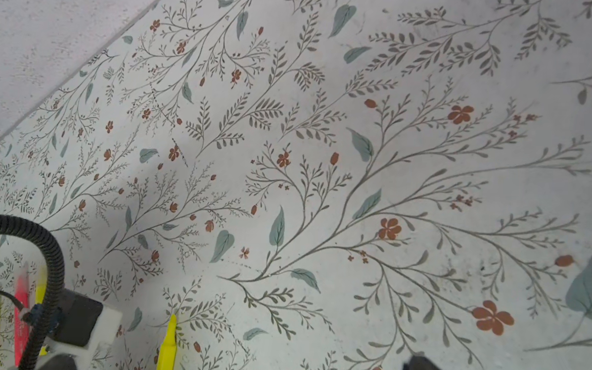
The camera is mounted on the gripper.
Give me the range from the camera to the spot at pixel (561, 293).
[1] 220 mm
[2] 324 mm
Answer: [1] 220 mm
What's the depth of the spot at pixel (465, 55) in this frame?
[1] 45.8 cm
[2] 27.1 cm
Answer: [2] 27.1 cm
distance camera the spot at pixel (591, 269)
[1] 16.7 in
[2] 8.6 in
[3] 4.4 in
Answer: [2] 8.6 in
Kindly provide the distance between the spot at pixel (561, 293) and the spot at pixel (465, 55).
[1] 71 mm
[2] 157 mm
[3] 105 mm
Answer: [2] 157 mm
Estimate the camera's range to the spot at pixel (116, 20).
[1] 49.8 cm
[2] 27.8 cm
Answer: [1] 49.8 cm
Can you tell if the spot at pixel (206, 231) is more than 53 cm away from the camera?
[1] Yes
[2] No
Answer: [2] No
